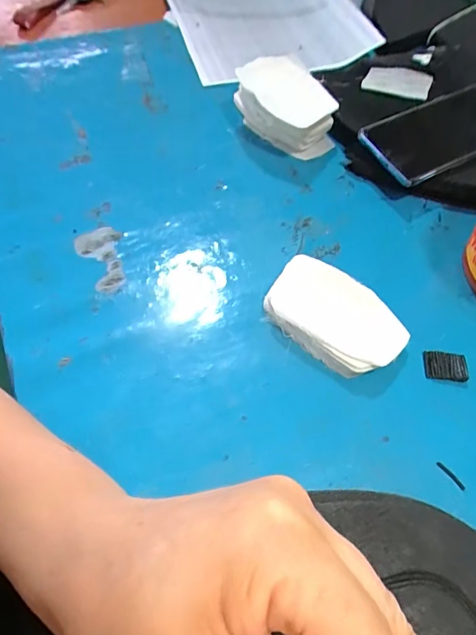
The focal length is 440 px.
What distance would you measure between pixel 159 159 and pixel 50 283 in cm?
16.6

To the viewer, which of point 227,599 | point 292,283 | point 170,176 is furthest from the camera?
point 170,176

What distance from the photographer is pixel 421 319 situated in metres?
0.325

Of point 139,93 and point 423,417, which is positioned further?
point 139,93

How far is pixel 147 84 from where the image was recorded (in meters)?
0.447

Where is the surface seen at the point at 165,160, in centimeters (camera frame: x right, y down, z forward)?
(-7.0, -15.1, 42.1)

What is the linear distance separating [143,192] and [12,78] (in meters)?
0.223

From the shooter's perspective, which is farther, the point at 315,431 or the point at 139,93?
the point at 139,93

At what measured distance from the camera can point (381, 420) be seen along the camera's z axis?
0.933 feet

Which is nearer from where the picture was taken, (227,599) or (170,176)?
(227,599)

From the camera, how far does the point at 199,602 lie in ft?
0.356

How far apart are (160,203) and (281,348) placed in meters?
0.178

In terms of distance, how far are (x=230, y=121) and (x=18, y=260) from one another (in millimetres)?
233

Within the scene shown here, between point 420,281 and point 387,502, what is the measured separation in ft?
0.580

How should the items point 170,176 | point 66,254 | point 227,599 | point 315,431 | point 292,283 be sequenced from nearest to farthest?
point 227,599
point 315,431
point 292,283
point 66,254
point 170,176

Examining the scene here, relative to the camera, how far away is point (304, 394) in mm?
290

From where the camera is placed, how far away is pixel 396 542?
0.223 m

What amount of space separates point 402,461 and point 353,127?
28.1 centimetres

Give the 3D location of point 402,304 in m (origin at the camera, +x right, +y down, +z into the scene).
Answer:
(0.125, -0.010, 0.330)

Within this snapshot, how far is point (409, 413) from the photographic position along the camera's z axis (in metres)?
0.289

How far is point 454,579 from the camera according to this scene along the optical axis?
0.218 meters

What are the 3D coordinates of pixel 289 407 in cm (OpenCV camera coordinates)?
(3.4, 5.9, 28.5)

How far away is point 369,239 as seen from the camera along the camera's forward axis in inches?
14.04
